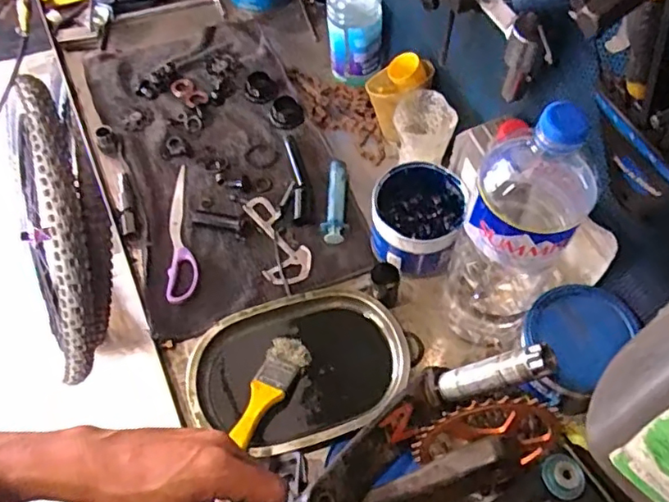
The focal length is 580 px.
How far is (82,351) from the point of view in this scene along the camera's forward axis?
1.150m

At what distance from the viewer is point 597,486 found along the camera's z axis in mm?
500

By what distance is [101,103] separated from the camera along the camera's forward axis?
2.663 feet

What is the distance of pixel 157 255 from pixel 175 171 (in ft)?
0.423

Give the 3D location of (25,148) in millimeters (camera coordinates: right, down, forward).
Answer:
(-780, -260, 1462)

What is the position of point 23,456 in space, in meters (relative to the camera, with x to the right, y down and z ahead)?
(-0.201, 0.132, 0.373)

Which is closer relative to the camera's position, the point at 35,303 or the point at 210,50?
the point at 210,50

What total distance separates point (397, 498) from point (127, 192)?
469 millimetres

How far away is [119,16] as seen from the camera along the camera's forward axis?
2.937 feet

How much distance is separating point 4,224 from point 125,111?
0.999 metres

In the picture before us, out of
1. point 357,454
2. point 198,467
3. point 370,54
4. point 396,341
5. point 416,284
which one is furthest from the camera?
point 370,54

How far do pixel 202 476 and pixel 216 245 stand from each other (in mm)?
352

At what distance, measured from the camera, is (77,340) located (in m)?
1.122

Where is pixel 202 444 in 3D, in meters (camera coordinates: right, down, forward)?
(-0.088, 0.129, 0.386)

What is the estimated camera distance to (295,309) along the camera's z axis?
25.08 inches

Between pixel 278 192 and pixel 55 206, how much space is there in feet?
1.763

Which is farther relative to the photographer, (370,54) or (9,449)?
(370,54)

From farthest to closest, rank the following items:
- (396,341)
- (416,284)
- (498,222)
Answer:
(416,284), (396,341), (498,222)

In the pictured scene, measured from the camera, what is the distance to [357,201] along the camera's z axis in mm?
743

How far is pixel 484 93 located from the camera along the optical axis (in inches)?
23.73

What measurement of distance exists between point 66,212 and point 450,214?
731 millimetres

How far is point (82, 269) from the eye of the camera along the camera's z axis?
41.81 inches
